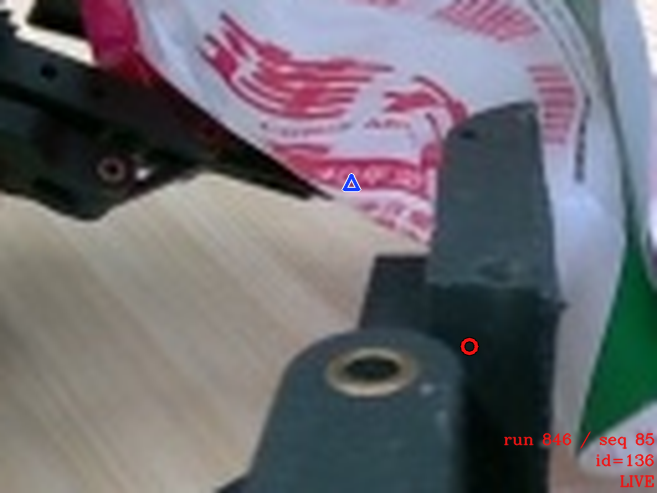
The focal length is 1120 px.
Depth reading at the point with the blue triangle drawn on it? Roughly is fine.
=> I'd estimate 18 centimeters.
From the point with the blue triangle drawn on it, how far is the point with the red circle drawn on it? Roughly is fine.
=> I get 10 centimeters.
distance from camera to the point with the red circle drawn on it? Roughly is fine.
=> Approximately 8 centimeters.
